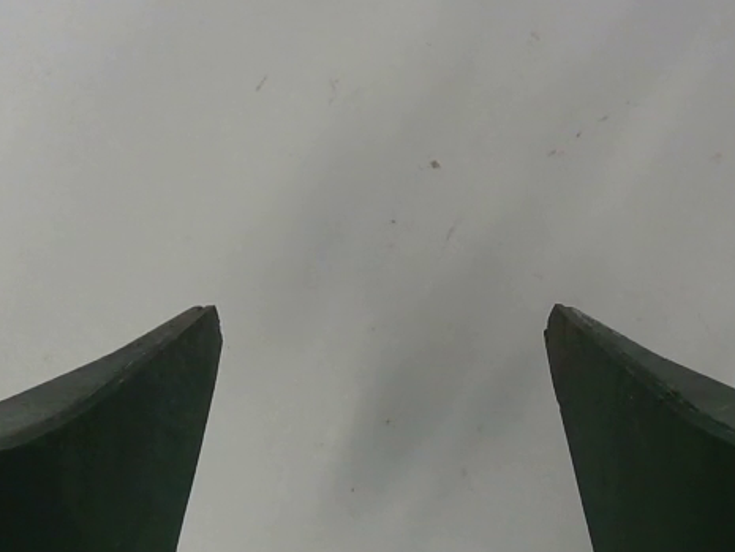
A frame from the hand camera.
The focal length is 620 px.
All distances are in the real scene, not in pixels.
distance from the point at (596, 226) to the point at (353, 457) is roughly 15.5 centimetres
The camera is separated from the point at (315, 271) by 30.4 centimetres.
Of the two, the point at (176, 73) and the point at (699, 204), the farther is the point at (176, 73).
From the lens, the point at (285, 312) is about 30.2 centimetres away.
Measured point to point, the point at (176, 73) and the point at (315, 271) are 14.0 centimetres apart.
